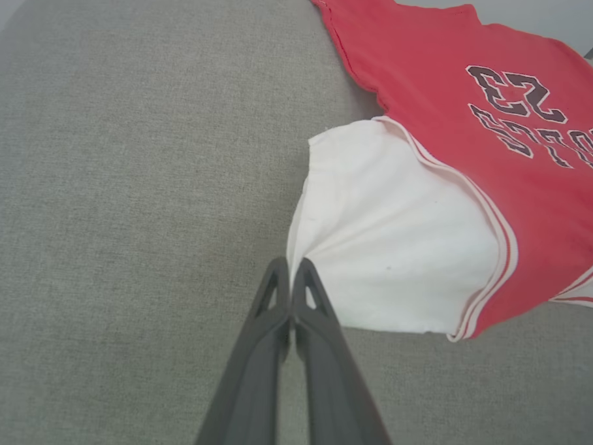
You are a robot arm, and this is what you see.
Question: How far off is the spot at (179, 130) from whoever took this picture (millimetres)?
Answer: 243

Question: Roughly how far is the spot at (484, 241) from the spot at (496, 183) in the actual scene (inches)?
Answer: 3

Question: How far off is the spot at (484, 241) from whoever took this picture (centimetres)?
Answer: 16

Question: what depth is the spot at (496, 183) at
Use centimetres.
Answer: 22

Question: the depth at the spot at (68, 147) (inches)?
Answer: 9

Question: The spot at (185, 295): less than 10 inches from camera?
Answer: yes

